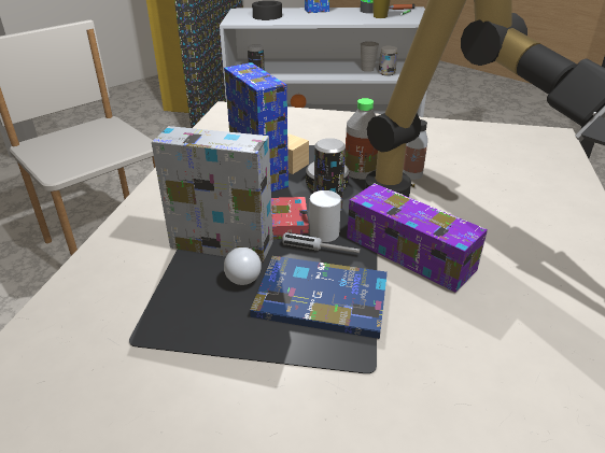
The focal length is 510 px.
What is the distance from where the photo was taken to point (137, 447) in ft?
1.852

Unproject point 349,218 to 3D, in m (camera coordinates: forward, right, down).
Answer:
(0.850, 0.078, -0.013)

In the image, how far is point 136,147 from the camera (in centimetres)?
185.2

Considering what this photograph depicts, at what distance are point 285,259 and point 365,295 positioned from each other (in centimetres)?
14.1

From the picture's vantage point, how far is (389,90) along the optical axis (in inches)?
87.89

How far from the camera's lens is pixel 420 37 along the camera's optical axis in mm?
765

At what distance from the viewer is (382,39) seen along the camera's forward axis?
2104 mm

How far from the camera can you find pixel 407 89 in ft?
2.704

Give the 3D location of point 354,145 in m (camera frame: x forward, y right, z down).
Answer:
(1.001, 0.103, -0.159)

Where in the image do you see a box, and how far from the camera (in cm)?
(259, 113), 89.2 cm

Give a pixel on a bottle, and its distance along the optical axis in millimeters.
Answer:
[416, 154], 1008 millimeters

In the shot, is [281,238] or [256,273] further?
[281,238]

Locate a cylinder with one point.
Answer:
(325, 215)

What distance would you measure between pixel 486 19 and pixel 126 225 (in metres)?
0.674

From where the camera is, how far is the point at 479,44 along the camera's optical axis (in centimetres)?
74.7

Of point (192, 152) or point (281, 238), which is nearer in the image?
point (192, 152)

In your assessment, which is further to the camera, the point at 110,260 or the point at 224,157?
the point at 110,260

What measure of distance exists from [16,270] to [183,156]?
1603mm

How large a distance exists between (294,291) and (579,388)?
1.234 ft

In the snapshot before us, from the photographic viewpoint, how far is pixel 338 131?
4.030ft

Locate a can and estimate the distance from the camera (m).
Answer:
(329, 166), 0.867 m
